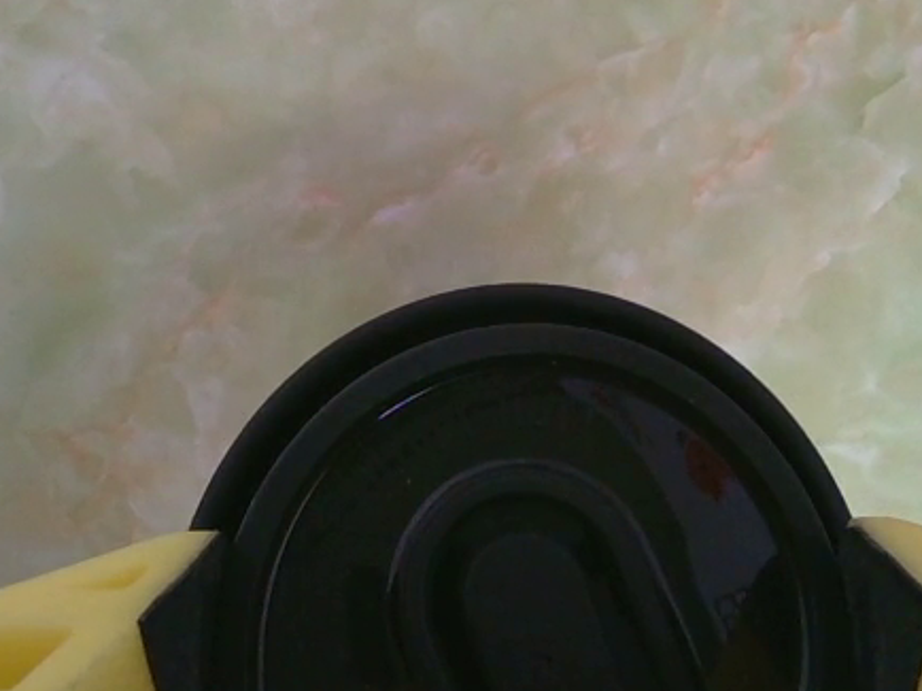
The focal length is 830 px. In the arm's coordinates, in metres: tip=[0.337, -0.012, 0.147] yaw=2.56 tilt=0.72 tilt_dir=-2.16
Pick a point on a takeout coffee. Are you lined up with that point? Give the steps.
Takeout coffee: pixel (515, 456)
Going straight down, the gripper lands at: (535, 568)
Gap right in the picture: about -0.002 m
Gap up in the picture: about 0.013 m
Picture right, in the arm's axes = (cos(yaw), sin(yaw)) = (cos(2.56), sin(2.56)) = (-0.836, 0.549)
Picture up, in the arm's axes = (-sin(yaw), cos(yaw)) = (-0.549, -0.836)
Move = gap right * picture right + gap up * picture up = -0.002 * (-0.836, 0.549) + 0.013 * (-0.549, -0.836) = (-0.005, -0.012) m
Target = tip + move = (0.337, -0.012) + (-0.005, -0.012) = (0.332, -0.024) m
Length of the move = sqrt((-0.005)^2 + (-0.012)^2) = 0.013 m
Lined up (within 0.02 m)? 0.013 < 0.02, so yes
